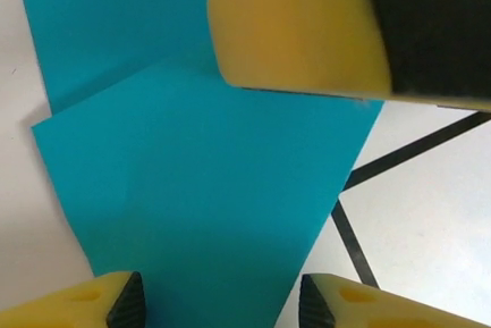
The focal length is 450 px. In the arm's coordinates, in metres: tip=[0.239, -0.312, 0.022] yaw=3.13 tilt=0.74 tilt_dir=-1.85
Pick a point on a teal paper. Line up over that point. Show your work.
Teal paper: at (196, 183)
Where the gripper would land: (208, 287)
Offset right in the image ≈ -0.003 m
Offset up in the image ≈ 0.024 m
Image right, in the arm's axes = (cos(yaw), sin(yaw)) = (cos(3.13), sin(3.13)) = (-1.000, 0.012)
Image up, in the arm's axes = (-sin(yaw), cos(yaw)) = (-0.012, -1.000)
Move = offset right × image right + offset up × image up = -0.003 × (-1.000, 0.012) + 0.024 × (-0.012, -1.000) = (0.003, -0.024) m
Target = tip + move = (0.239, -0.312) + (0.003, -0.024) = (0.242, -0.336) m
Distance to move = √(0.003² + (-0.024)²) = 0.024 m
Lined up already (within 0.02 m)? 0.024 ≥ 0.02, so no
